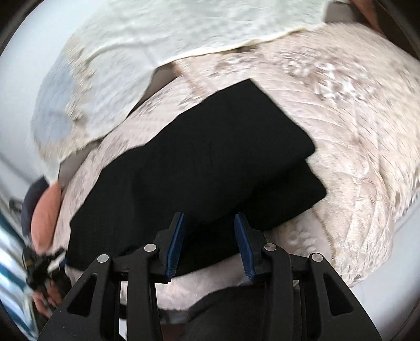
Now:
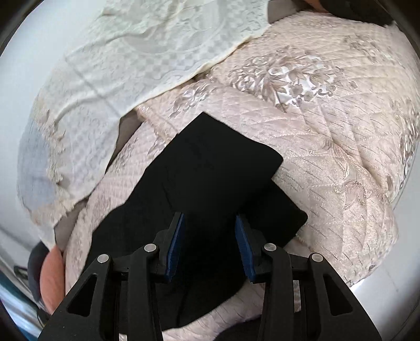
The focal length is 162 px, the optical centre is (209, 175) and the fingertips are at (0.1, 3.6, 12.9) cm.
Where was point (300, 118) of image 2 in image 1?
[334, 112]
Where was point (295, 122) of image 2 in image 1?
[330, 112]
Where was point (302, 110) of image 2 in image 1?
[338, 107]
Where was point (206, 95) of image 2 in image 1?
[250, 65]
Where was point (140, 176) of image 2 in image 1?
[166, 123]
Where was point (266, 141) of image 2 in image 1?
[302, 118]
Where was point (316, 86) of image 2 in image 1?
[356, 90]
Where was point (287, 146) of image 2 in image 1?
[320, 128]
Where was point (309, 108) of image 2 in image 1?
[345, 107]
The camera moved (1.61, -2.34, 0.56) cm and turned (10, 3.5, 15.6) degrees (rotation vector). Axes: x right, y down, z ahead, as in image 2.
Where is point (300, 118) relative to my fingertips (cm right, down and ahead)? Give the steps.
Match in image 1: (334, 112)
Lens distortion: too large to triangulate
Depth ≈ 18.2 cm
Right of the camera ≈ 12.2 cm
Down from the camera ≈ -7.7 cm
From the fingertips = (right, down, depth) − fingertips = (12.2, -7.7, 18.2) − (0.1, 3.6, 12.9) = (12.1, -11.3, 5.3) cm
Between the fingers? no
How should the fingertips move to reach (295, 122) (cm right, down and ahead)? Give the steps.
Match in image 1: (330, 112)
Lens distortion: too large to triangulate
Depth ≈ 15.5 cm
Right of the camera ≈ 9.6 cm
Down from the camera ≈ -6.0 cm
From the fingertips = (right, down, depth) − fingertips = (9.6, -6.0, 15.5) − (0.1, 3.6, 12.9) = (9.5, -9.6, 2.6) cm
Between the fingers? no
